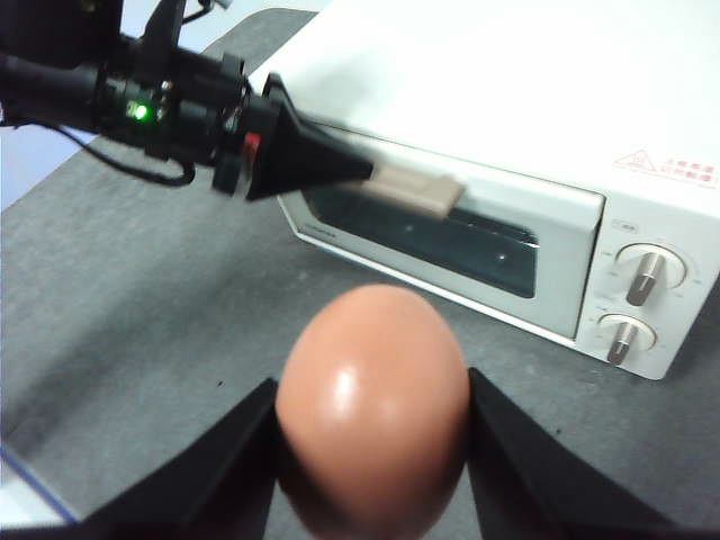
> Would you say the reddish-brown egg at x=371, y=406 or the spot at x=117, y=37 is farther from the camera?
the spot at x=117, y=37
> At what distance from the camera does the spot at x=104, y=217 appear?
~26.9 in
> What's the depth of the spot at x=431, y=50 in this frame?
~15.5 in
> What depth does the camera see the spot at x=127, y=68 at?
~11.5 in
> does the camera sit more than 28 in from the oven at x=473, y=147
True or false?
false
